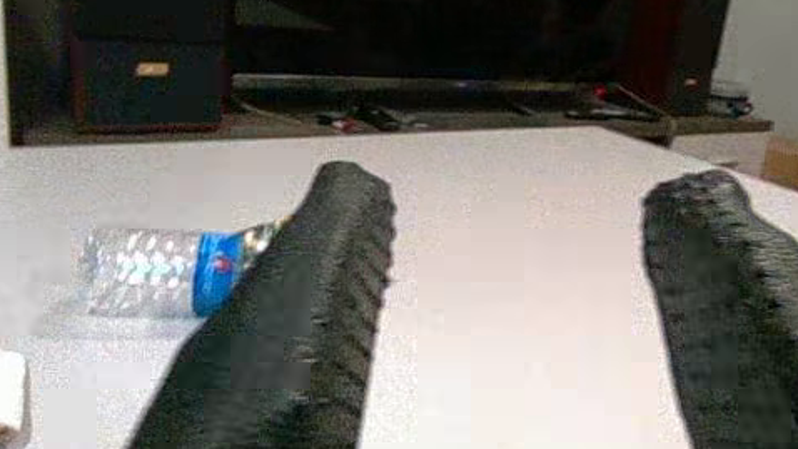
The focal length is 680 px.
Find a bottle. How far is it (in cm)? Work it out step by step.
Pixel: (171, 264)
Endpoints: (175, 231), (179, 318)
Apparent size = √((179 − 175)² + (318 − 231)²) = 87 px
Actual size ≈ 5.0 cm
Distance from the camera = focal length × actual size / apparent size = 680 × 5.0 / 87 = 39.1 cm
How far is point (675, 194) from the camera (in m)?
0.095
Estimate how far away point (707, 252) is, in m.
0.082
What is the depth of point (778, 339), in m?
0.064
